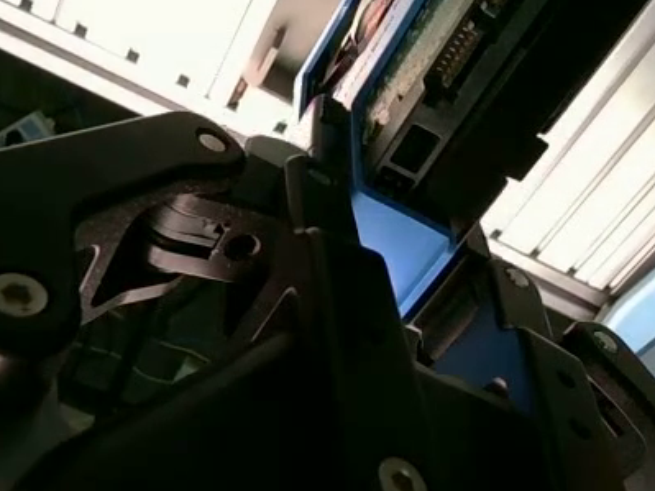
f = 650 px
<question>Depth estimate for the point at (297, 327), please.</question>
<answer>8.9cm</answer>
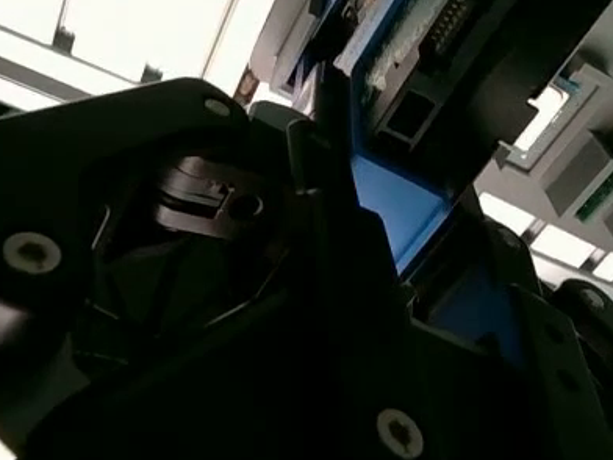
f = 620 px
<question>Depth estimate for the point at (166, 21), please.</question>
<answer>25.7cm</answer>
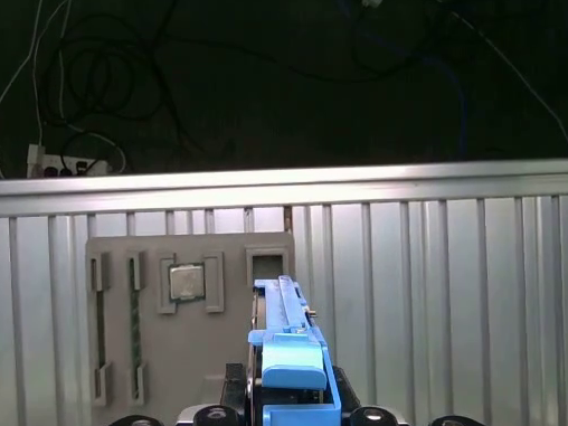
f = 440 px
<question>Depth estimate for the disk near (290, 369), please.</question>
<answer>11.9cm</answer>
